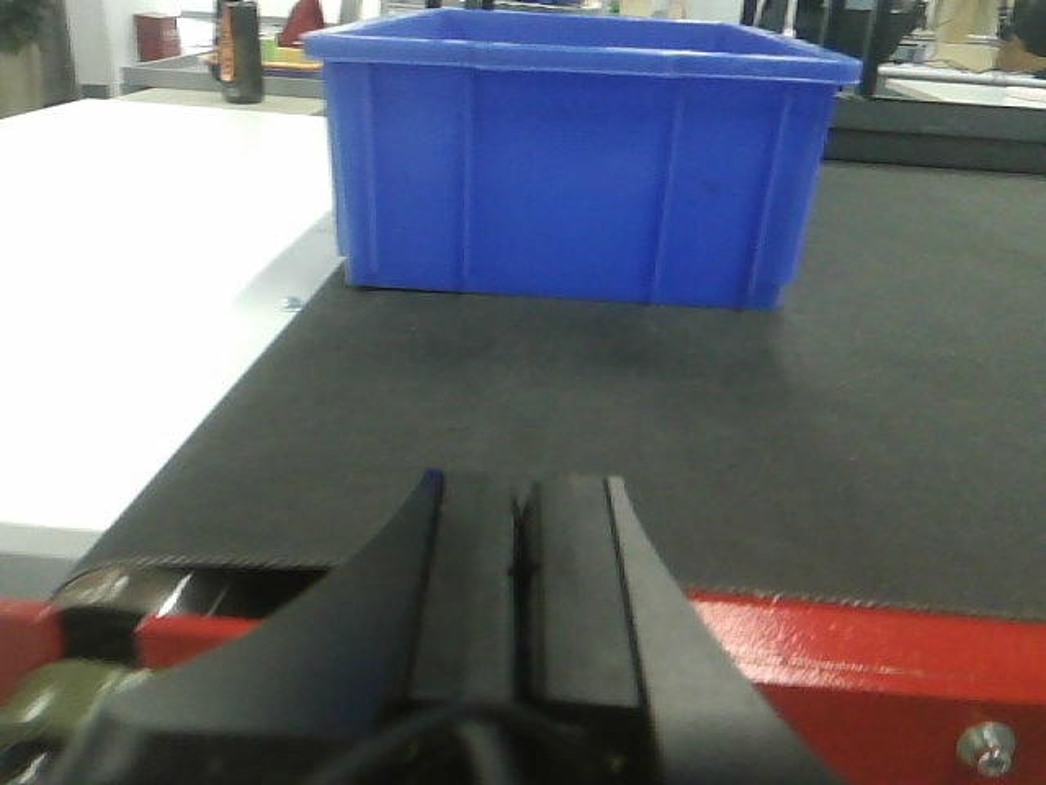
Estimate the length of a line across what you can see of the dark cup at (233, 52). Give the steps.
Real span ≈ 6.3 cm
Edges: (216, 52), (260, 52)
Span in the image = 260 - 216 = 44 px
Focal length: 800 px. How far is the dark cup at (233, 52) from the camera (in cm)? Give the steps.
Distance = focal length · real span / span in the image = 800 · 6.3 / 44 = 114.5 cm
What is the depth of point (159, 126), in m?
1.189
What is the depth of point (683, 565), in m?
0.316
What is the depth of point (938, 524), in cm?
35.0
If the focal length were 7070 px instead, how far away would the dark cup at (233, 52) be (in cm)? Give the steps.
Distance = focal length · real span / span in the image = 7070 · 6.3 / 44 = 1012.3 cm
